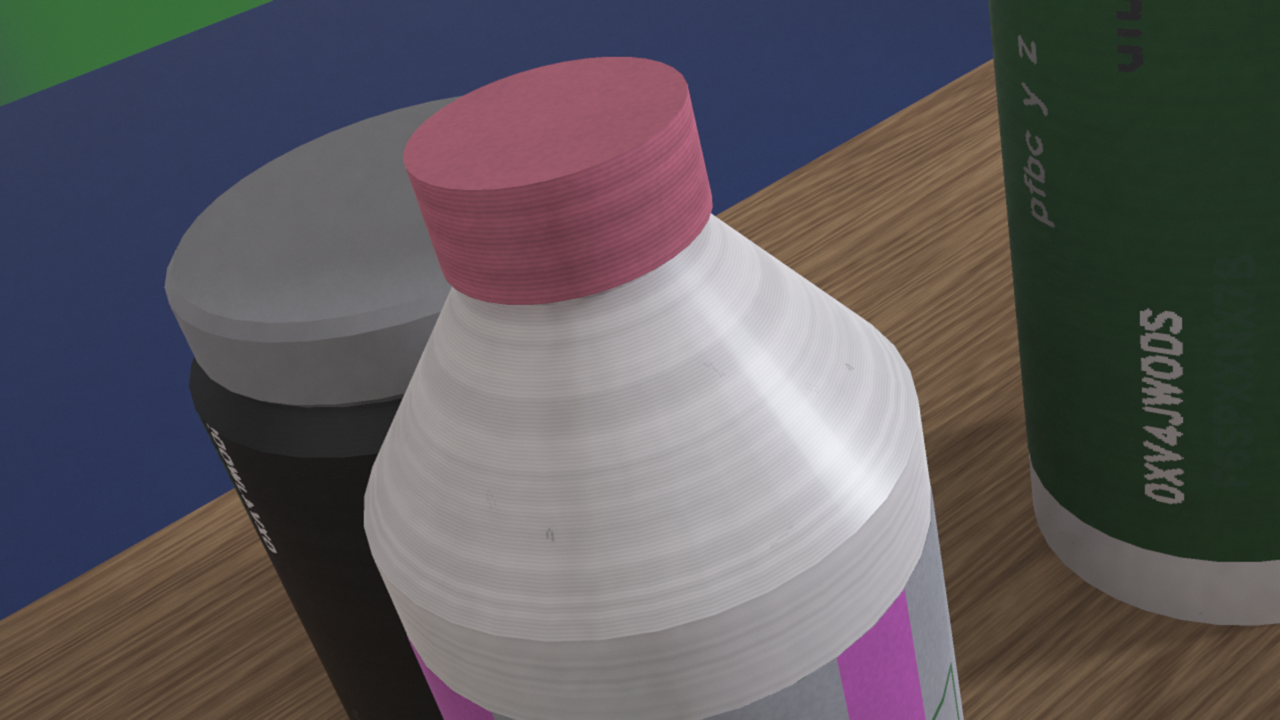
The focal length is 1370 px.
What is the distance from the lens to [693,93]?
9.982ft

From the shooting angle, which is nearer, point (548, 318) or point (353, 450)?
point (548, 318)

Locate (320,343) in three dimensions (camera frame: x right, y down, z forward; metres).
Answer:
(-0.044, -0.002, 0.190)

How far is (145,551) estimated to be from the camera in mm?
329

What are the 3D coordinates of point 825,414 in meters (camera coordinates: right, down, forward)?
(0.019, 0.006, 0.143)

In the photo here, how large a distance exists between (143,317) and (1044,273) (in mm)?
2720

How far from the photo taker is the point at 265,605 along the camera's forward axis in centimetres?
30.2

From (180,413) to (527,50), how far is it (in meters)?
1.529

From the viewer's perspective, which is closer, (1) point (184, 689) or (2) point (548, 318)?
(2) point (548, 318)

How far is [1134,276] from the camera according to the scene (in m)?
0.207

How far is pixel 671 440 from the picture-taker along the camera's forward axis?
0.136 metres

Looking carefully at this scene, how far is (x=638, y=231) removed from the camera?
0.133m

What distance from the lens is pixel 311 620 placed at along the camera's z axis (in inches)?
9.13

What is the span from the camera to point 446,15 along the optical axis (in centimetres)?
391.3

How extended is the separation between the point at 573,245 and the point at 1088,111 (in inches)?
3.93

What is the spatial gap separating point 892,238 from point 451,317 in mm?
243

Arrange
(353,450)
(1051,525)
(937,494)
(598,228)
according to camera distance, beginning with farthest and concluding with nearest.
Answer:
(937,494) > (1051,525) > (353,450) > (598,228)
